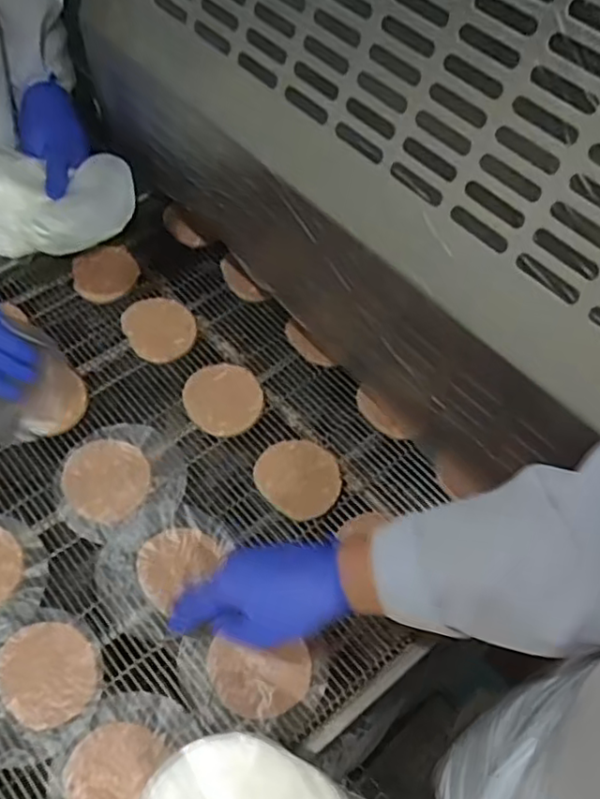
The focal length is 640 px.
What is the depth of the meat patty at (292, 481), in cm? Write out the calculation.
Edge pixels: (253, 480), (342, 480)
Real size ~ 8.6 cm
Apparent size = 342 - 253 = 89 px
Depth = focal length * real size / apparent size = 640 * 8.6 / 89 = 61.8 cm
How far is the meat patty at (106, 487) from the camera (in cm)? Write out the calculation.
Edge pixels: (60, 482), (153, 482)
Real size ~ 8.9 cm
Apparent size = 153 - 60 = 93 px
Depth = focal length * real size / apparent size = 640 * 8.9 / 93 = 61.2 cm
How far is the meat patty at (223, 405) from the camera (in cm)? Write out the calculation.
Edge pixels: (181, 400), (265, 400)
Real size ~ 8.6 cm
Apparent size = 265 - 181 = 84 px
Depth = focal length * real size / apparent size = 640 * 8.6 / 84 = 65.5 cm
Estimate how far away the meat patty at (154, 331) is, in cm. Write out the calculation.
Edge pixels: (122, 331), (198, 331)
Real size ~ 8.2 cm
Apparent size = 198 - 122 = 76 px
Depth = focal length * real size / apparent size = 640 * 8.2 / 76 = 69.1 cm
